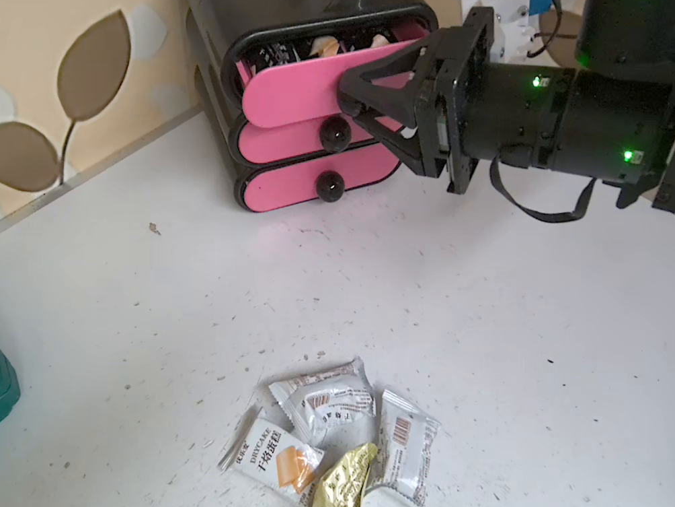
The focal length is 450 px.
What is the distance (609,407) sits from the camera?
411mm

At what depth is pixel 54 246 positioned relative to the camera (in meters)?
0.441

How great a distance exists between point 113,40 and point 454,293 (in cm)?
43.7

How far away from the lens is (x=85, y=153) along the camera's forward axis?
1.700 ft

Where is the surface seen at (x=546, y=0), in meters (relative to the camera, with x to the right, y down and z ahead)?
(0.146, -0.166, 0.354)

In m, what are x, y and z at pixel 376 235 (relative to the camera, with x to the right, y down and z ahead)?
(0.039, -0.015, 0.497)

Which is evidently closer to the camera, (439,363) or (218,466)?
(218,466)

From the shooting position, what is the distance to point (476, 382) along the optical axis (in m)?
0.410

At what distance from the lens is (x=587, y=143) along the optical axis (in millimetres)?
280

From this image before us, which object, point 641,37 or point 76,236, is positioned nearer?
point 641,37

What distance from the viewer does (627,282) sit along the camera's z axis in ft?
1.637

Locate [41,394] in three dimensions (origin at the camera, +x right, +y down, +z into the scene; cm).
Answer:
(-25.2, 11.2, 35.1)

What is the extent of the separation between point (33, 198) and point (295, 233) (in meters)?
0.301

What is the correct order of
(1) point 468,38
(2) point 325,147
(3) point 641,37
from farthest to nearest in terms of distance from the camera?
(2) point 325,147 → (1) point 468,38 → (3) point 641,37

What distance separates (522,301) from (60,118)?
517 mm

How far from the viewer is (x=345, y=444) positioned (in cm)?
36.1

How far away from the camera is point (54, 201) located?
1.556 feet

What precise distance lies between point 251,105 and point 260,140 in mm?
46

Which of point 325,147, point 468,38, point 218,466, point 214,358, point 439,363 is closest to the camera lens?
point 468,38

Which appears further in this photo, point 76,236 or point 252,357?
point 76,236

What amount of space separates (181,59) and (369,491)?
0.504 metres

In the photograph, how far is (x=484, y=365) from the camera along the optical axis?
421 mm

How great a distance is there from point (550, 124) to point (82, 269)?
41.5 centimetres
